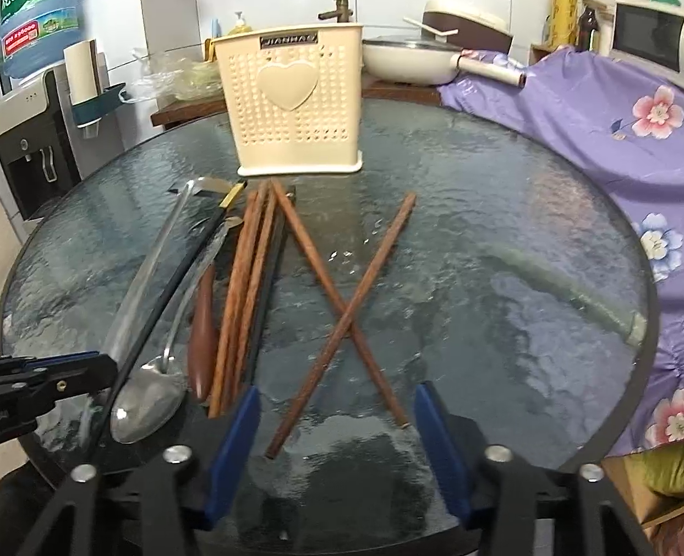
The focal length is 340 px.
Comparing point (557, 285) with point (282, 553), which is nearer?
point (282, 553)

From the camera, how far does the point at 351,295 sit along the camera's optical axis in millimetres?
211

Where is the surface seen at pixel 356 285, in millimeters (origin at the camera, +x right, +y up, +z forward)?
(10, -5, 217)

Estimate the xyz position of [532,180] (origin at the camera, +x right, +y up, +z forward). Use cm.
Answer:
(23.1, 12.2, 35.2)

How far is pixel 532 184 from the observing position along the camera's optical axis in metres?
0.34

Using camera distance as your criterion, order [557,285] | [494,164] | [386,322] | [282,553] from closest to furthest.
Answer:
[282,553], [386,322], [557,285], [494,164]

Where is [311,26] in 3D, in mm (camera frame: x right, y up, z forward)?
(-26, 227, 241)

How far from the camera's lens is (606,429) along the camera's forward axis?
0.13 m

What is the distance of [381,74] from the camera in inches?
31.44

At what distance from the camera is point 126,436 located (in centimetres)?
12.1

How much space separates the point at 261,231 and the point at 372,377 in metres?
0.15

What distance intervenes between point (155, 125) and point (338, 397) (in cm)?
99.0

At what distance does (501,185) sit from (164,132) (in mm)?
611

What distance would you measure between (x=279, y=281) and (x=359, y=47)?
22.5cm

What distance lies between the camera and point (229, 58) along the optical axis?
0.26 m

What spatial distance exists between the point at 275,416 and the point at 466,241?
0.629 ft

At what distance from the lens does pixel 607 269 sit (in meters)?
0.23

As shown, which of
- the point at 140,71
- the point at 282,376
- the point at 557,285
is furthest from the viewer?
the point at 140,71

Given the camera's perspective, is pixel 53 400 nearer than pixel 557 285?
Yes

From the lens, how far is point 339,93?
0.951ft

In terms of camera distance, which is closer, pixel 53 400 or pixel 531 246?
pixel 53 400

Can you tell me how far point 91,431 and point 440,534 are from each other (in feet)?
0.60

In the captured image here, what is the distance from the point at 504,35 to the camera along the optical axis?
0.80 meters
